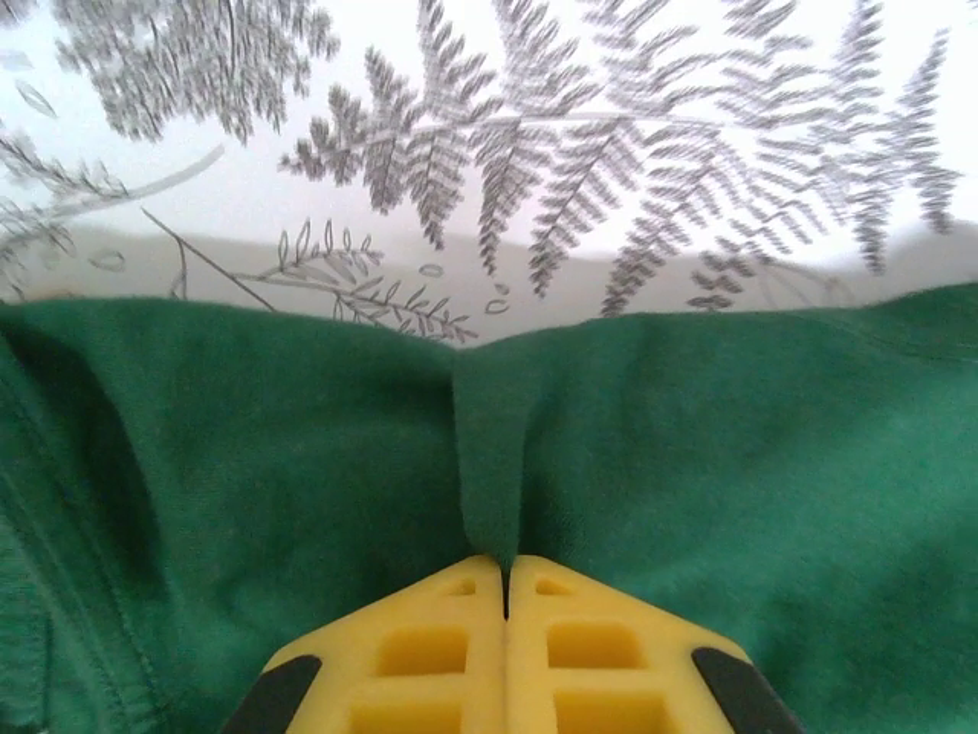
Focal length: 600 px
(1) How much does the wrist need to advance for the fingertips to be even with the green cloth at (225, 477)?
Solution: 31 millimeters
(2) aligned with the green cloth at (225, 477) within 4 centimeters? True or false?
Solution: False
